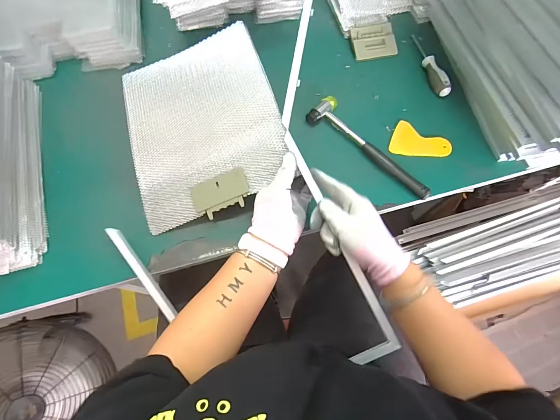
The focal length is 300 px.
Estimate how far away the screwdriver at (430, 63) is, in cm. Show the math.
Edges: (411, 34), (447, 96)
Actual size parallel to the image plane ≈ 13.8 cm
Apparent size = √((447 − 411)² + (96 − 34)²) = 72 px
Distance from the camera = focal length × actual size ÷ apparent size = 300 × 13.8 ÷ 72 = 57.5 cm
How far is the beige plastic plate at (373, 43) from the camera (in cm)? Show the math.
Edges: (351, 45), (395, 38)
Actual size parallel to the image plane ≈ 8.8 cm
Apparent size = √((395 − 351)² + (45 − 38)²) = 45 px
Distance from the camera = focal length × actual size ÷ apparent size = 300 × 8.8 ÷ 45 = 58.7 cm
